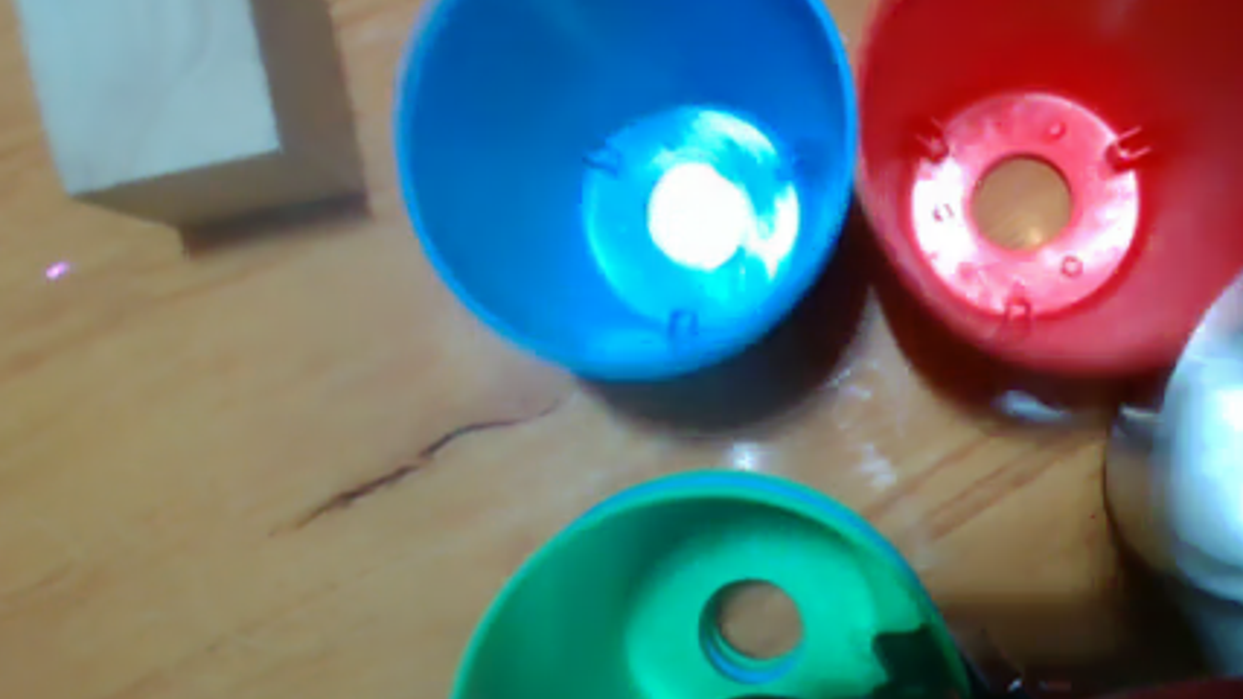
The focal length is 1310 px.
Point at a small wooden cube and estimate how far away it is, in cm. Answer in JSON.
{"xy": [179, 30], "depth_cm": 26.4}
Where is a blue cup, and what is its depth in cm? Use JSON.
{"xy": [624, 112], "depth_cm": 29.8}
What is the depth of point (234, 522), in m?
0.315
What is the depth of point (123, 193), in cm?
27.2
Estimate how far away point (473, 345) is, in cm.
31.2
